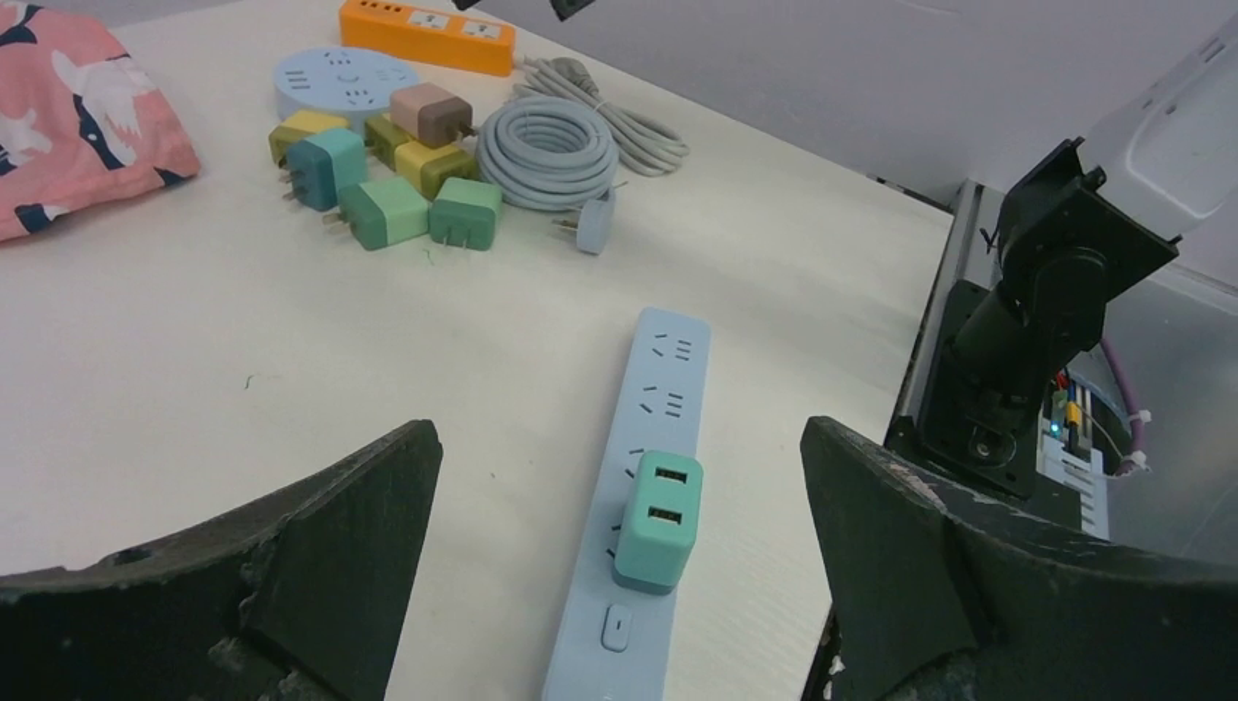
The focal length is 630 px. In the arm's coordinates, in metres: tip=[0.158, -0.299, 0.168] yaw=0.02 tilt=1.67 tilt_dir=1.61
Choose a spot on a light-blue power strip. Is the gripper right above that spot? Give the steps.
Light-blue power strip: at (616, 671)
Spot straight below the gripper: (564, 641)
Offset right in the picture ≈ 0.020 m
Offset up in the picture ≈ -0.009 m
Picture right, in the arm's axes = (cos(yaw), sin(yaw)) = (cos(0.02), sin(0.02)) = (1.000, 0.020)
Picture up, in the arm's axes = (-sin(yaw), cos(yaw)) = (-0.020, 1.000)
Move = offset right × picture right + offset up × picture up = 0.020 × (1.000, 0.020) + (-0.009) × (-0.020, 1.000) = (0.020, -0.009) m
Target = tip + move = (0.158, -0.299) + (0.020, -0.009) = (0.178, -0.308) m
Distance to move = √(0.020² + (-0.009)²) = 0.022 m
Lined up (within 0.02 m)? 0.022 ≥ 0.02, so no
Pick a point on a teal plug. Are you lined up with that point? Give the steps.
Teal plug: at (663, 503)
Spot straight below the gripper: (564, 641)
Offset right in the picture ≈ 0.030 m
Offset up in the picture ≈ 0.034 m
Picture right, in the arm's axes = (cos(yaw), sin(yaw)) = (cos(0.02), sin(0.02)) = (1.000, 0.020)
Picture up, in the arm's axes = (-sin(yaw), cos(yaw)) = (-0.020, 1.000)
Move = offset right × picture right + offset up × picture up = 0.030 × (1.000, 0.020) + 0.034 × (-0.020, 1.000) = (0.029, 0.035) m
Target = tip + move = (0.158, -0.299) + (0.029, 0.035) = (0.187, -0.264) m
Distance to move = √(0.029² + 0.035²) = 0.045 m
Lined up (within 0.02 m)? 0.045 ≥ 0.02, so no
